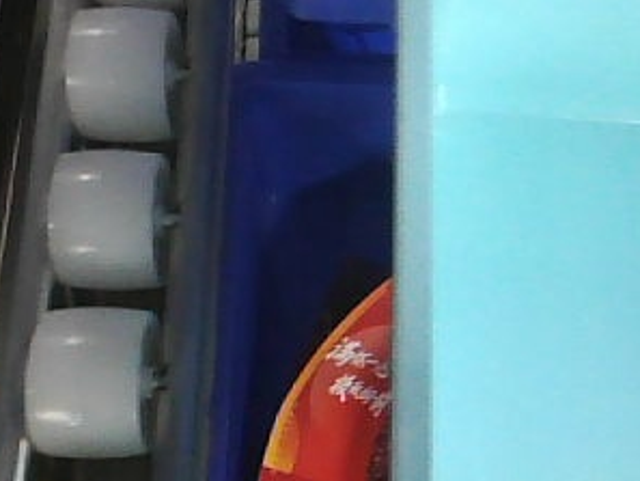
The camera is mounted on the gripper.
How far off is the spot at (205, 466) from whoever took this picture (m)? about 0.261 m
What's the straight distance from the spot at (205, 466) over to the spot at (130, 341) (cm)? about 3.9 cm
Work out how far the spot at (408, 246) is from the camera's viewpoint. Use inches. about 5.6 in
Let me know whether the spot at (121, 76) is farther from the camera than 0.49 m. no
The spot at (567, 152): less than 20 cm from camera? no
